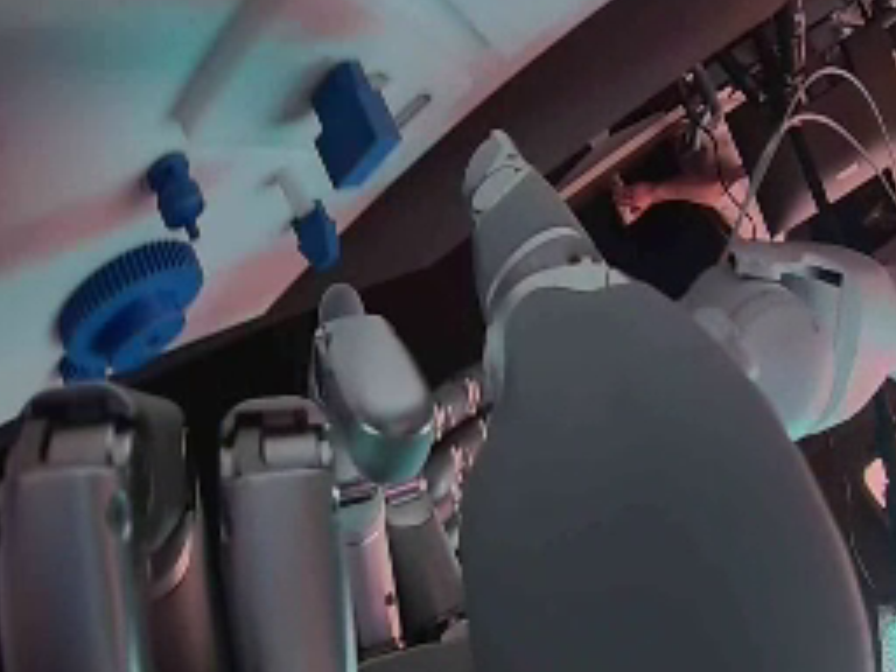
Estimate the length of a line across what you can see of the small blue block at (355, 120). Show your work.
Actual span ≈ 2.3 cm
Opposite edges: (315, 141), (387, 105)
Span in the image = √((387 − 315)² + (141 − 105)²) = 80 px
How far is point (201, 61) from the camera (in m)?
0.095
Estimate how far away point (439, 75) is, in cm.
17.4
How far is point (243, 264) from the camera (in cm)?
22.3
